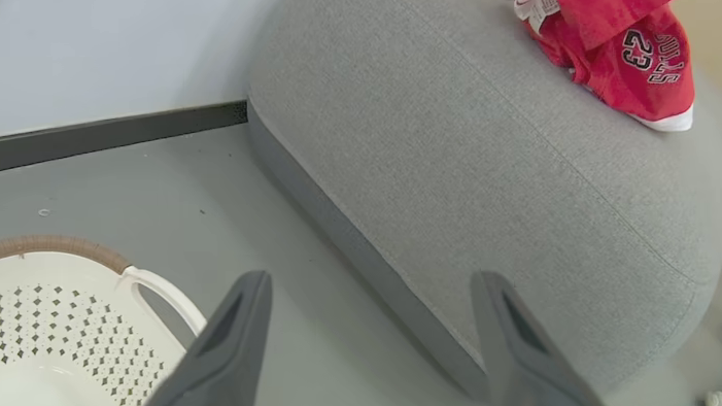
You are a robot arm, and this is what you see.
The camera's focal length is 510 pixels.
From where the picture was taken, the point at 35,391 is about 0.409 m away.
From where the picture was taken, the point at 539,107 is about 0.453 m away.
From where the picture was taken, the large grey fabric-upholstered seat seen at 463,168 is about 0.476 m away.
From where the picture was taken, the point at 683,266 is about 0.425 m away.
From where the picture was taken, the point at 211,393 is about 0.074 m away.
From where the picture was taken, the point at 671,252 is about 0.424 m away.
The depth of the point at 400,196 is 0.525 m.
